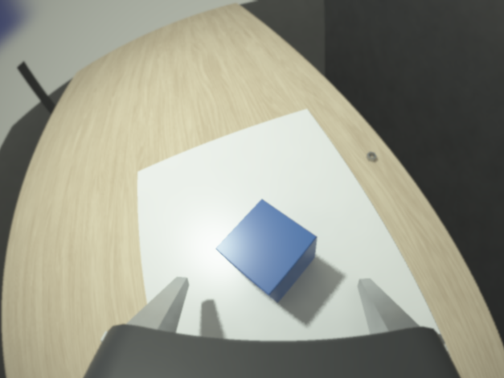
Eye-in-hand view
Relative to the gripper's fingertips, the nut is positioned 10 cm right, 3 cm up and 15 cm forward.
Measured at the fingertips, my distance to the box at (x=301, y=189) is 7 cm.
The horizontal and vertical correction to target the point at (x=175, y=220) is 7 cm left and 1 cm up.
Considering the point at (x=79, y=316) and the block at (x=269, y=249), the one nearest the gripper tips turns out to be the block at (x=269, y=249).
The camera is separated from the point at (x=116, y=112) by 37 cm.
In camera coordinates, the point at (x=175, y=220) has a depth of 16 cm.
The end effector points straight at the point at (x=116, y=112) after shifting 29 cm left and 9 cm up.
